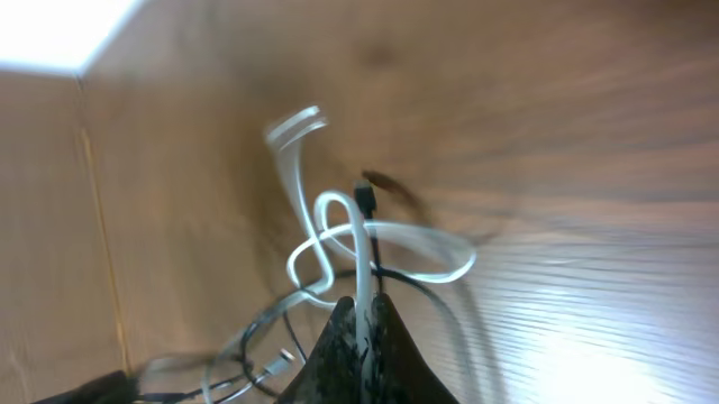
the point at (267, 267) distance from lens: 405 mm
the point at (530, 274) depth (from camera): 218 mm
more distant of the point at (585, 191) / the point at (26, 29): the point at (26, 29)
